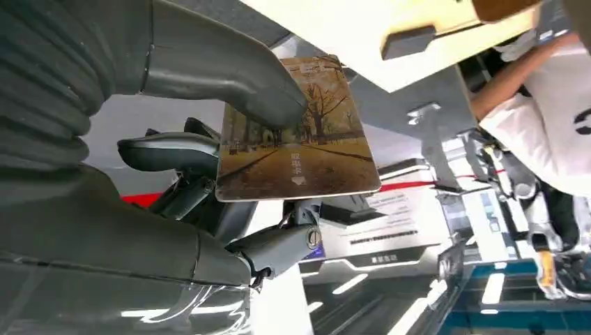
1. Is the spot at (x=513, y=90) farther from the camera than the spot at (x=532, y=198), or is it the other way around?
As for the spot at (x=513, y=90) and the spot at (x=532, y=198), the farther away is the spot at (x=532, y=198).
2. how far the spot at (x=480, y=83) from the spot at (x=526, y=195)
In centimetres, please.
The Euclidean distance from the spot at (x=480, y=83) to the spot at (x=526, y=195) measures 90.9 cm.
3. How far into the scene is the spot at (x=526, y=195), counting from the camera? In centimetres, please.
By my estimate, the spot at (x=526, y=195) is 149.1 cm from the camera.
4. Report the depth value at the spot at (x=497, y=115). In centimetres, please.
By my estimate, the spot at (x=497, y=115) is 86.3 cm from the camera.
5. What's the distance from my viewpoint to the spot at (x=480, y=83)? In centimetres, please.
In camera coordinates, the spot at (x=480, y=83) has a depth of 91.7 cm.
